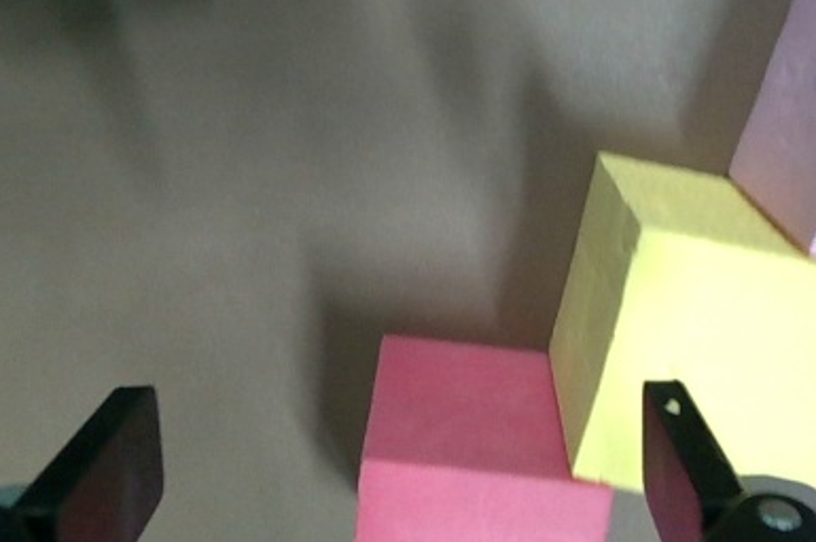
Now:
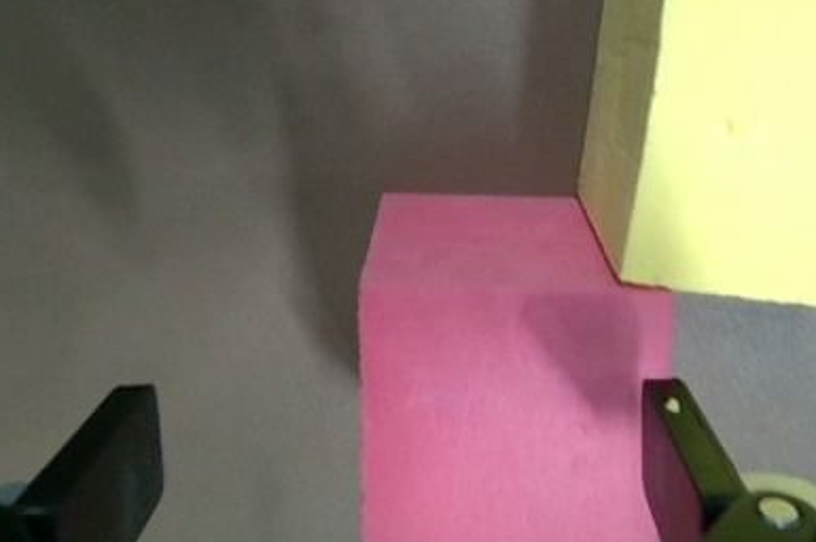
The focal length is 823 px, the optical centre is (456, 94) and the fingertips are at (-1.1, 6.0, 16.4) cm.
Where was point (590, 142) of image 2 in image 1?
[563, 315]
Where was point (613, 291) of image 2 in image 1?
[565, 483]
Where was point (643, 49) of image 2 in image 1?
[610, 288]
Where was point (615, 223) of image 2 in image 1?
[574, 415]
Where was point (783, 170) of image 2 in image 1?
[711, 404]
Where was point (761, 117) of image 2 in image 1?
[697, 363]
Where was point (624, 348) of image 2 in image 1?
[568, 529]
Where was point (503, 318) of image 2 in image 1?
[474, 493]
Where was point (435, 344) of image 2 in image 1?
[418, 508]
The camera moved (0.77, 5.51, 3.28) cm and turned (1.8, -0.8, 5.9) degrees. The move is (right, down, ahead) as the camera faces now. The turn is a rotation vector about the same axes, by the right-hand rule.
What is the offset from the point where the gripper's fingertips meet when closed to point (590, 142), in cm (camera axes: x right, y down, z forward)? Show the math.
Match in image 1: (563, 315)
Lens distortion: small
Without the rotation = (563, 315) rotated by (-1.8, 0.8, -5.9) degrees = (599, 330)
Shift in y = 330 − 142 = 188 px
Pixels from centre = 330 − 94 = 236 px
Depth = (focal length × move down − pixels from centre × move ahead) ÷ shift = (823 × 5.51 − 236 × 3.28) ÷ 188 = (4534.73 − 774.08) ÷ 188 = 3760.65 ÷ 188 = 20.0 cm
Right of the camera = (x − centre x) × depth ÷ focal length = (590 − 456) × 20.0 ÷ 823 = 3.3 cm
Down from the camera = (y − centre y) × depth ÷ focal length = (142 − 94) × 20.0 ÷ 823 = 1.2 cm
From the fingertips = (right, down, depth) − fingertips = (3.3, 1.2, 20.0) − (-1.1, 6.0, 16.4) = (4.4, -4.8, 3.6) cm
Is that point where the fingertips would close? no
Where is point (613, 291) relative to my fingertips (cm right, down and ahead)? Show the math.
Match in image 1: (565, 483)
Lens distortion: small
Without the rotation = (565, 483) rotated by (-1.8, 0.8, -5.9) degrees = (620, 502)
Shift in y = 502 − 291 = 211 px
Pixels from centre = 502 − 94 = 408 px
Depth = (focal length × move down − pixels from centre × move ahead) ÷ shift = (823 × 5.51 − 408 × 3.28) ÷ 211 = (4534.73 − 1338.24) ÷ 211 = 3196.49 ÷ 211 = 15.1 cm
Right of the camera = (x − centre x) × depth ÷ focal length = (613 − 456) × 15.1 ÷ 823 = 2.9 cm
Down from the camera = (y − centre y) × depth ÷ focal length = (291 − 94) × 15.1 ÷ 823 = 3.6 cm
From the fingertips = (right, down, depth) − fingertips = (2.9, 3.6, 15.1) − (-1.1, 6.0, 16.4) = (4.0, -2.4, -1.3) cm
Is that point where the fingertips would close? no
